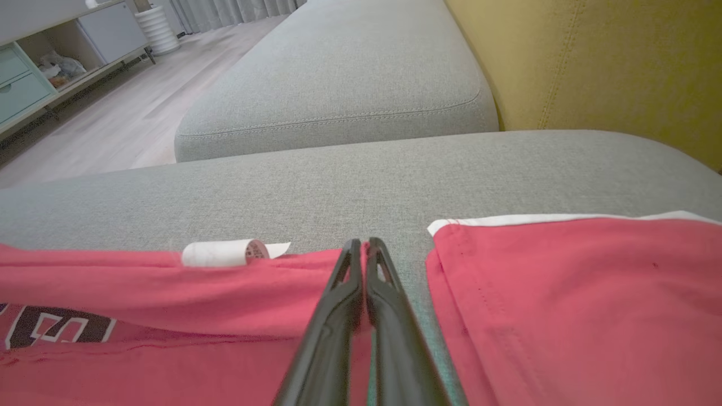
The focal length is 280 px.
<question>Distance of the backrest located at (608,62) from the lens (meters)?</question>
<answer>0.281m, roughly.</answer>
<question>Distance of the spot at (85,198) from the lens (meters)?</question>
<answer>0.286m, roughly.</answer>
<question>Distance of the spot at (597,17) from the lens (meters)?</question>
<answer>0.261m, roughly.</answer>
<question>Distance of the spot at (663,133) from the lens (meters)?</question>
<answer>0.313m, roughly.</answer>
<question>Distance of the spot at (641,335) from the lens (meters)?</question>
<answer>0.092m, roughly.</answer>
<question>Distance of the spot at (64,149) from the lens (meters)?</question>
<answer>1.408m, roughly.</answer>
